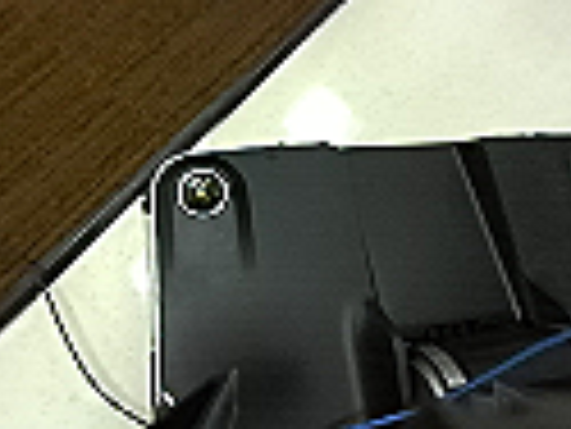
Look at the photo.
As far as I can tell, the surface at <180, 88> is 31.3 inches from the camera.
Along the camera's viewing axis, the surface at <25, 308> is 26.6 inches out.
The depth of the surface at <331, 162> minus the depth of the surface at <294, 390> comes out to 3.4 inches.
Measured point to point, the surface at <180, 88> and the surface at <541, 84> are 32.3 inches apart.
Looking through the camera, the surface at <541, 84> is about 37.7 inches away.
